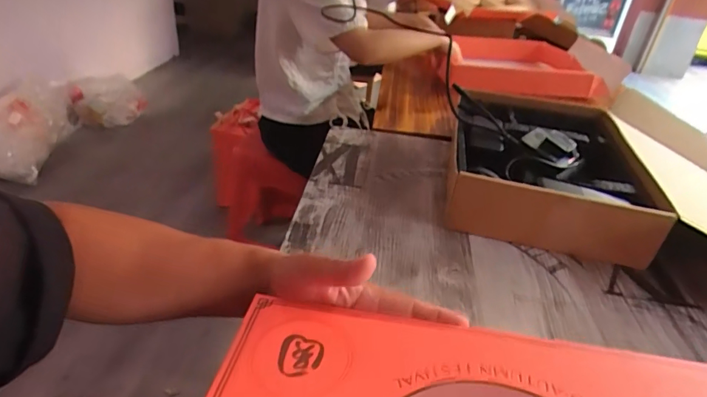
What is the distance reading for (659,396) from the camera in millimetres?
302

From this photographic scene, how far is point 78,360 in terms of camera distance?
1.198 metres

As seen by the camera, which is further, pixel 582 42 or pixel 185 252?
pixel 582 42

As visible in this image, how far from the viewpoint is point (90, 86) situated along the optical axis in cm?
242.2

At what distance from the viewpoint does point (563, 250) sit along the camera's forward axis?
23.20 inches

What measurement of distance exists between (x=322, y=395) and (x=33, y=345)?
0.230 metres

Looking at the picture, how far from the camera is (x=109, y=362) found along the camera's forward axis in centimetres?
121.4

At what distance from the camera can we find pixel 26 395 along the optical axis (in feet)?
3.623

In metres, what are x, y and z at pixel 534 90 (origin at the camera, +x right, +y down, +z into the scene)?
(0.481, -0.287, 1.205)

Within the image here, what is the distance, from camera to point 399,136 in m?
0.884

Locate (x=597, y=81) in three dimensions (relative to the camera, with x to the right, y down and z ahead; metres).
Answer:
(0.638, -0.305, 1.186)

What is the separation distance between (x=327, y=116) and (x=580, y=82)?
67.9cm

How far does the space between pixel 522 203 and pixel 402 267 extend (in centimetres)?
16.7

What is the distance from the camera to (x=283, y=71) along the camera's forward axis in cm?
114.8

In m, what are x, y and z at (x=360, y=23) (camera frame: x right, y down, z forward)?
(0.017, -0.425, 1.106)

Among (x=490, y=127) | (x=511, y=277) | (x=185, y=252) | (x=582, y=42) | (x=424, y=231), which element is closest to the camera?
(x=185, y=252)

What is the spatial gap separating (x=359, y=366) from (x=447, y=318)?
82mm

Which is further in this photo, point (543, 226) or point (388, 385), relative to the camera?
point (543, 226)

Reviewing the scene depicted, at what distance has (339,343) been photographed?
0.329m

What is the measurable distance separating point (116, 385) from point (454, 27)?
1484 mm

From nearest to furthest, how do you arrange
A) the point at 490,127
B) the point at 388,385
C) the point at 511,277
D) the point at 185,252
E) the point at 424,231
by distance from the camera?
the point at 388,385
the point at 185,252
the point at 511,277
the point at 424,231
the point at 490,127

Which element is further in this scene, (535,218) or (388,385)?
(535,218)

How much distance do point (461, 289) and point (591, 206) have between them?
0.192m
